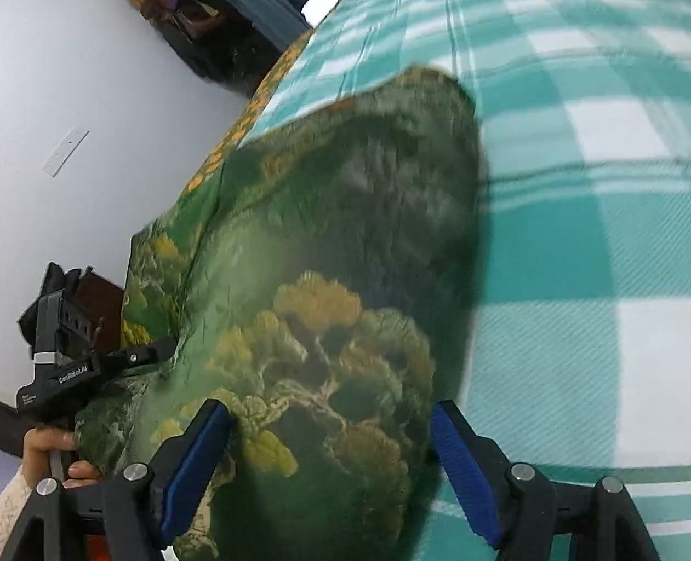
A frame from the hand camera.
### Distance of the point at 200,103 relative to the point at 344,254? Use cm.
230.7 cm

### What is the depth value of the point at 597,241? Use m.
0.132 m

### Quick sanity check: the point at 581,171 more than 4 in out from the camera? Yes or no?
yes

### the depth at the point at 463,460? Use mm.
83 mm

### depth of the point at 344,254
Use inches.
5.3 in

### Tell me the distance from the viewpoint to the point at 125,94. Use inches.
56.8 in

